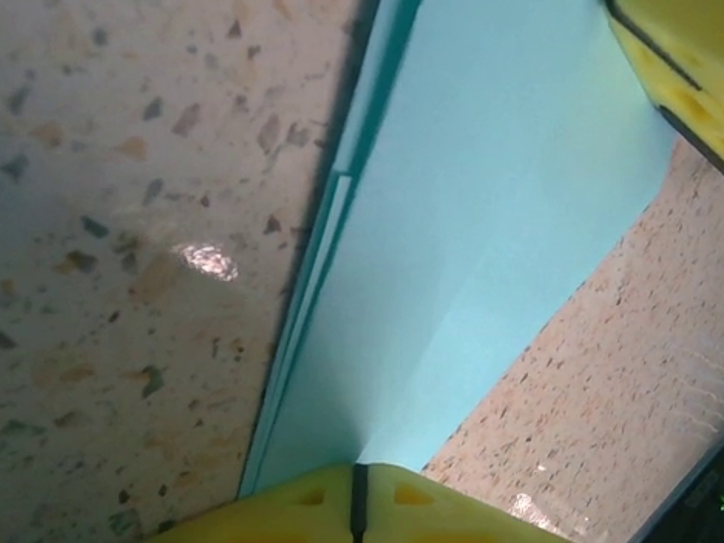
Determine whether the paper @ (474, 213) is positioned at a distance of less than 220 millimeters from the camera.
yes
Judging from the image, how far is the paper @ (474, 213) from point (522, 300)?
30 millimeters
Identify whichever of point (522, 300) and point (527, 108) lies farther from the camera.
point (522, 300)
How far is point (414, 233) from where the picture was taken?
81 millimeters
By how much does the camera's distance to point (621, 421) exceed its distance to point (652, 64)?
103 millimeters
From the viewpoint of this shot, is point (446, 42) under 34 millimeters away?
no
